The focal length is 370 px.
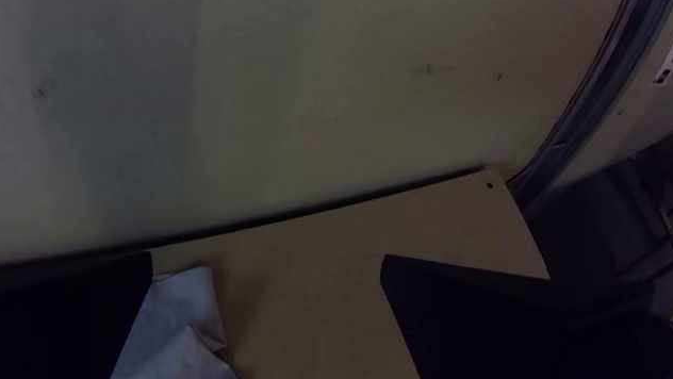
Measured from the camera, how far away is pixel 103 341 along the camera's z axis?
2.71 inches

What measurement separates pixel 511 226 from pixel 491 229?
0.087 feet

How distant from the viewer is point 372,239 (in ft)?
1.097

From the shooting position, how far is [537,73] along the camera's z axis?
30.0 centimetres

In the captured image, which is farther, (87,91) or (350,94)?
(350,94)

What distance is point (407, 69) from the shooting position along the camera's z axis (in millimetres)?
246

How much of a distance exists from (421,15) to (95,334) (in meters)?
0.231

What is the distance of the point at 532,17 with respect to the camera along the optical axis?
0.783 ft

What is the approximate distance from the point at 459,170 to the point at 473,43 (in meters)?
0.179

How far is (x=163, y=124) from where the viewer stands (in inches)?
8.47

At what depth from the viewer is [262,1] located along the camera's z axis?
0.557 feet

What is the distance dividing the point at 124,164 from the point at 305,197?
0.165 m

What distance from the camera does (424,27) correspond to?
0.219 meters

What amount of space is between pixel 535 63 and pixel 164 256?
0.382 metres

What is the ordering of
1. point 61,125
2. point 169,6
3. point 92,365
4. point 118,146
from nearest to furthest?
point 92,365, point 169,6, point 61,125, point 118,146

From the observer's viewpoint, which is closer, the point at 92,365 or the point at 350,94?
the point at 92,365

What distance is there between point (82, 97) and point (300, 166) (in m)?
0.177

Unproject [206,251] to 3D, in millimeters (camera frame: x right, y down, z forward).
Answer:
(-115, 57, 310)

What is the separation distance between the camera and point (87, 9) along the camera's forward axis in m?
0.133

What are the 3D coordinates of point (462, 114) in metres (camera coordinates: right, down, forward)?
(0.116, -0.065, 0.313)

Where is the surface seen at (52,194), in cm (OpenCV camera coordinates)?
(-22.3, 0.7, 22.7)

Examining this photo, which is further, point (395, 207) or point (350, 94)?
point (395, 207)

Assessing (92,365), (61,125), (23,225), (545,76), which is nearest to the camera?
(92,365)
